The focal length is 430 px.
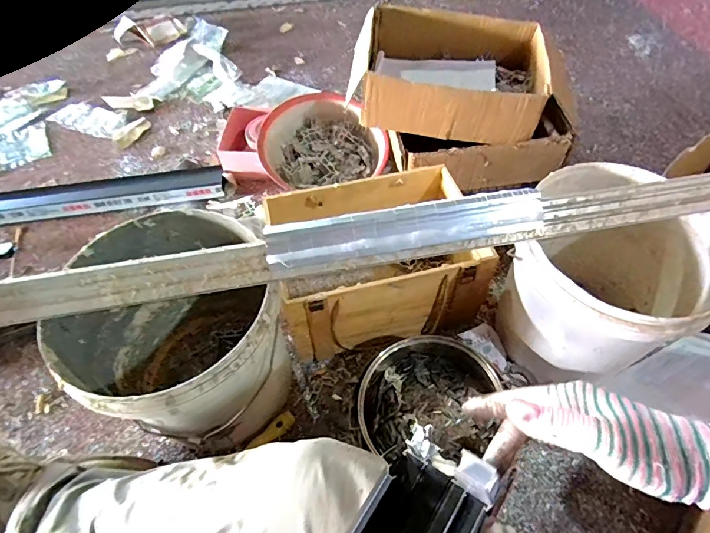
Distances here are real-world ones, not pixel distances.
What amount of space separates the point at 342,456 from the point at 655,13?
2.30 metres

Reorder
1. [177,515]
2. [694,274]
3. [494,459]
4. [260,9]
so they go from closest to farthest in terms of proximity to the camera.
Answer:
[494,459] < [177,515] < [694,274] < [260,9]

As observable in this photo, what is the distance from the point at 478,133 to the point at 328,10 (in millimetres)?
1220

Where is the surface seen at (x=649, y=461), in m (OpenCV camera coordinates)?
(0.184, 0.122, 0.263)

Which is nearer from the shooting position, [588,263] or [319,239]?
[319,239]

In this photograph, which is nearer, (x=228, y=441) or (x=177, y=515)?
(x=177, y=515)

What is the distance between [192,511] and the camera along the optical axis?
452 millimetres

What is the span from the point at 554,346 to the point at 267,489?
499mm

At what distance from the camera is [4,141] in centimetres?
135.0

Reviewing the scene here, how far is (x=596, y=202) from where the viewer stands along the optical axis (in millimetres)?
602

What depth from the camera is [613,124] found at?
4.306 ft

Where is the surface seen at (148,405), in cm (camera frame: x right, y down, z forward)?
(-23.6, 16.0, 50.6)

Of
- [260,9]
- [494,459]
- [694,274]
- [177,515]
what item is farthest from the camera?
[260,9]

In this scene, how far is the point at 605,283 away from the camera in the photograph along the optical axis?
33.92 inches

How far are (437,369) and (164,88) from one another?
1344mm

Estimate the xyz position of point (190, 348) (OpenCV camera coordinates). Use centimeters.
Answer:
(-31.8, 16.0, 85.5)

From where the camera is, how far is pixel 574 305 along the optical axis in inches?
23.28

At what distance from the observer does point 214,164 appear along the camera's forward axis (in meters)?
1.23

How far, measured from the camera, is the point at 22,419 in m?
0.82

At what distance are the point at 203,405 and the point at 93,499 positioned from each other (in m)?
0.17

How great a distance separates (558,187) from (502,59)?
18.63 inches

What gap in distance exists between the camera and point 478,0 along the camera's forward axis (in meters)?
1.90

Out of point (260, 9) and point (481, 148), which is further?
point (260, 9)
